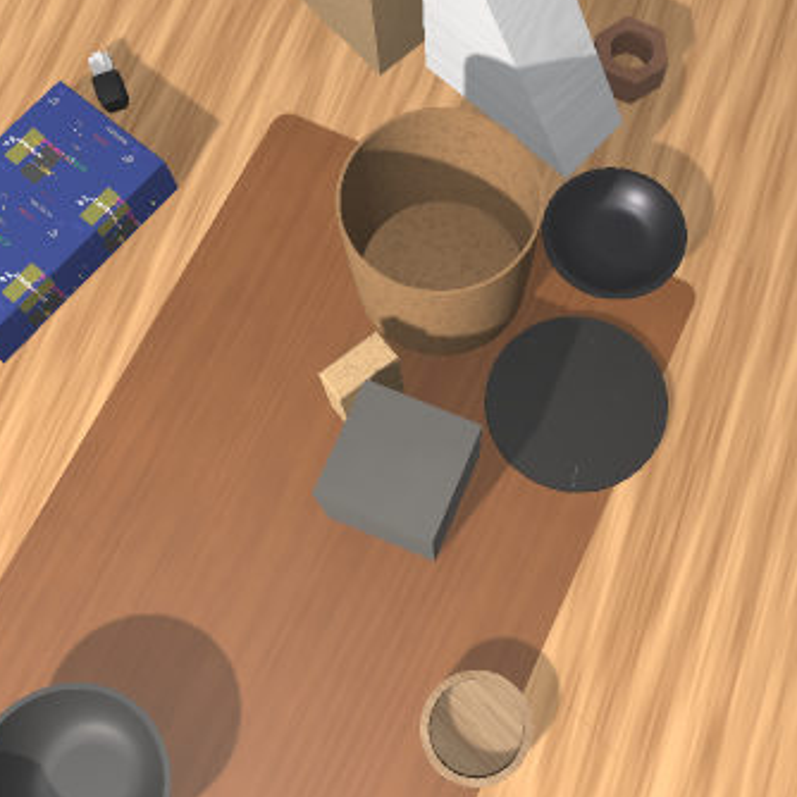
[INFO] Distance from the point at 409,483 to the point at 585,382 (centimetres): 12
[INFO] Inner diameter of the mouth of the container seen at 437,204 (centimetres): 9
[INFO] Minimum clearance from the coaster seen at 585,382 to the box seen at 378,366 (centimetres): 4
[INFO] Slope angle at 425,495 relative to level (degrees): 0
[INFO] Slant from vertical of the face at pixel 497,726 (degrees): 90
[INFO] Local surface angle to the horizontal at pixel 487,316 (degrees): 88
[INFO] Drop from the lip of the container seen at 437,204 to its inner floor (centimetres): 8
